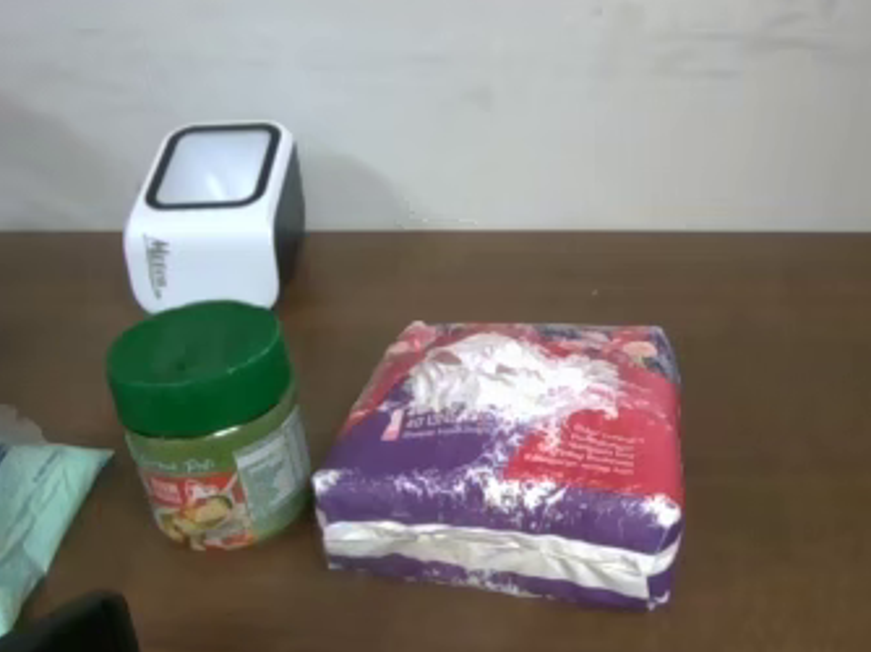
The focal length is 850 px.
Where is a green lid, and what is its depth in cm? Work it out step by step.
Location: (199, 361)
Edge pixels: (114, 391), (286, 348)
Size in pixels = √((286 − 114)² + (391 − 348)²) = 177 px
Actual size ≈ 6.2 cm
Distance from the camera = focal length × actual size ÷ size in pixels = 850 × 6.2 ÷ 177 = 29.8 cm
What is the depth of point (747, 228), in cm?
62.5
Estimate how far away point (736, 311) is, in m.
0.518
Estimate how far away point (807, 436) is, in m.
0.404
